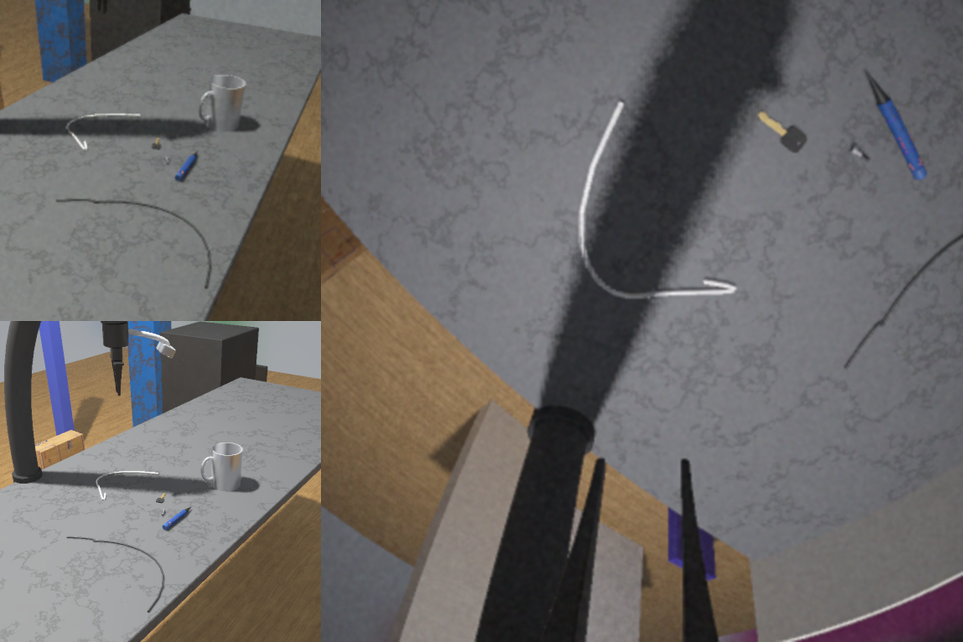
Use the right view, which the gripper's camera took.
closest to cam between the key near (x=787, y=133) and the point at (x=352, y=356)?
The key near (x=787, y=133) is closer to the camera.
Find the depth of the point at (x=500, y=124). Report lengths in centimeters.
Estimated at 34.0 centimeters.
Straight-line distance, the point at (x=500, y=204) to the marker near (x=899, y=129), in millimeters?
About 386 millimeters, straight-line.
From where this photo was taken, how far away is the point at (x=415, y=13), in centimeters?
Depth: 27.7 centimeters.
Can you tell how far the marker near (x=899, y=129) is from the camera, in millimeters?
303 millimeters, roughly.
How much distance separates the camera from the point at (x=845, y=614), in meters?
It's about 0.545 meters away.
